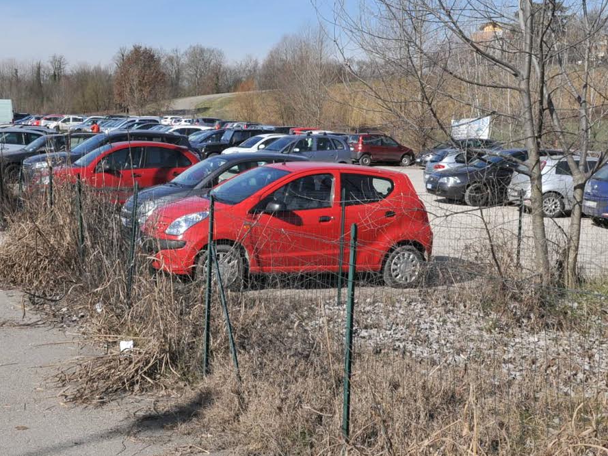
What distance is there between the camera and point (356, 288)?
9.30m

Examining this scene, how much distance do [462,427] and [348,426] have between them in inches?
32.5

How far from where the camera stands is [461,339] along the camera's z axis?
264 inches

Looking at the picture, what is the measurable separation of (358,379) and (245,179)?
18.2ft

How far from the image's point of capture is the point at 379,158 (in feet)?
121

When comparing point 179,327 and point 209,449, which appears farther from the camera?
point 179,327

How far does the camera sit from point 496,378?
19.1 ft

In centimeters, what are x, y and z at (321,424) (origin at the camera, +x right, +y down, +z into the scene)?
(11, 130, 535)

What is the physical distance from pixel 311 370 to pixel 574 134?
170 inches

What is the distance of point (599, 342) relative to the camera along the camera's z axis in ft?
16.4

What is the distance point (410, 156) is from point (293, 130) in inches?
240

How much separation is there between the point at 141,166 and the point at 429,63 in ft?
32.5

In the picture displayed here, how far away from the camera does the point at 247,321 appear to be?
683cm

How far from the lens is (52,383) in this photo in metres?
6.84

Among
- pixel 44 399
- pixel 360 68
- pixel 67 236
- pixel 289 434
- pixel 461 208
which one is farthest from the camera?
pixel 461 208

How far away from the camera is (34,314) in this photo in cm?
905

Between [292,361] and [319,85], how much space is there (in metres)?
40.3

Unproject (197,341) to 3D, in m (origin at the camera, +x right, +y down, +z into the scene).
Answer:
(-0.89, 0.96, 6.84)

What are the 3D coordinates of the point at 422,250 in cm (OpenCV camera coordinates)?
(152, 29, 1033)

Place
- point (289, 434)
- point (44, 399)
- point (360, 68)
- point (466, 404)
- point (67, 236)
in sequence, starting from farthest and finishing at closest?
point (67, 236) → point (360, 68) → point (44, 399) → point (289, 434) → point (466, 404)

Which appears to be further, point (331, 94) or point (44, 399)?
point (331, 94)

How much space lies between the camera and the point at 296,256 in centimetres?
860

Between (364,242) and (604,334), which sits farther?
(364,242)
